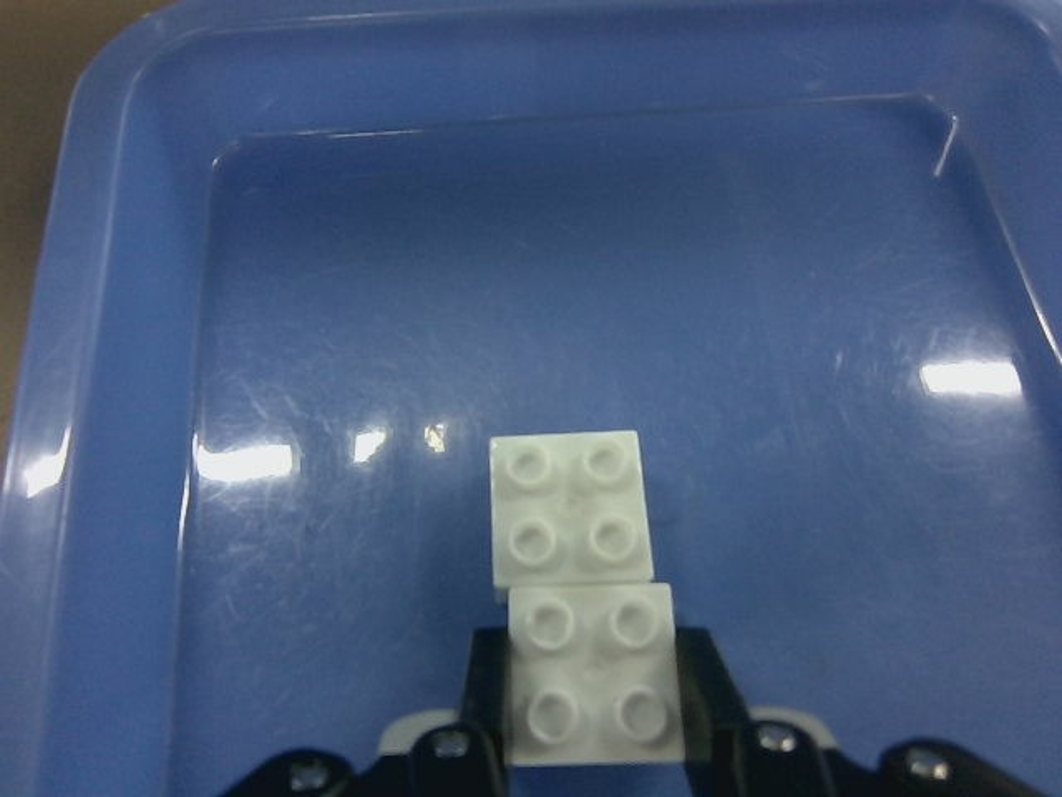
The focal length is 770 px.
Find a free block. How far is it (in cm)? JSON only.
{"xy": [569, 508], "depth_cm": 15.8}
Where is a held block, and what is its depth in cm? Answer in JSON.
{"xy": [589, 673], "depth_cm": 14.4}
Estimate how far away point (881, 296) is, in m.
0.202
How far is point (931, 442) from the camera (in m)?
0.185
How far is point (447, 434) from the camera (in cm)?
18.5
